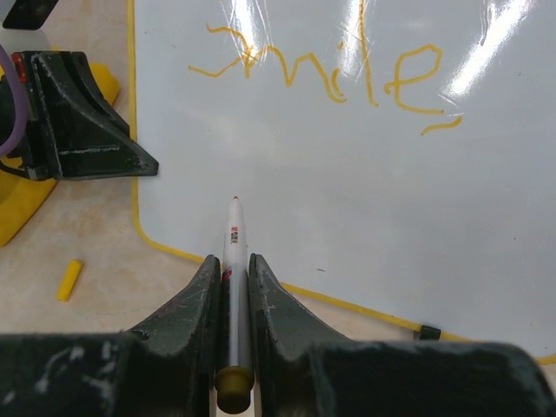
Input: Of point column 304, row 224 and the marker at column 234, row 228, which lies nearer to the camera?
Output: the marker at column 234, row 228
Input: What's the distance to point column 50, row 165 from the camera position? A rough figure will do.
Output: about 0.29 meters
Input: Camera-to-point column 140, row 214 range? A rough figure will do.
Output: about 0.33 meters
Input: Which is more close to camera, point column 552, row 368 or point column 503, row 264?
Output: point column 503, row 264
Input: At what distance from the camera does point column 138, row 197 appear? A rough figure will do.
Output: about 0.32 meters
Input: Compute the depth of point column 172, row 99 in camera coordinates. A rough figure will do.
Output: about 0.28 meters
